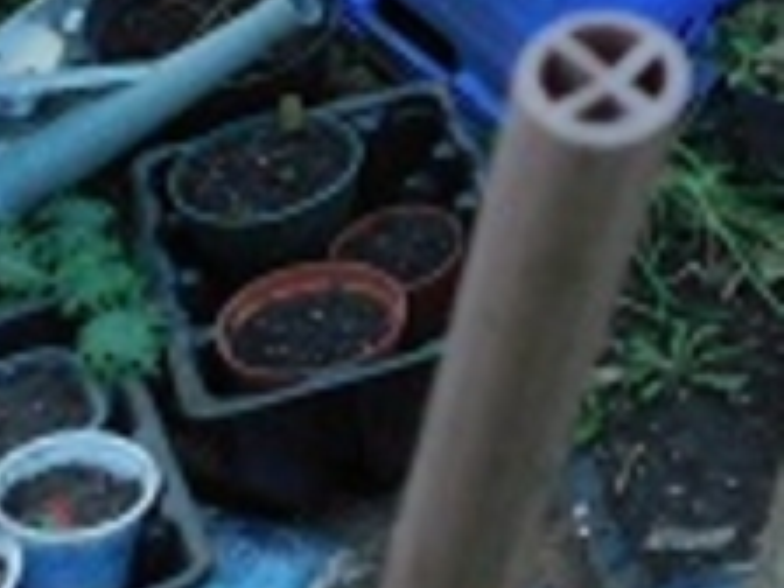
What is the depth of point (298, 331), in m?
2.975
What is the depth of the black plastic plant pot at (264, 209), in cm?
315.8
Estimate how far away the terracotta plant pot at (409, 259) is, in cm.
307.8
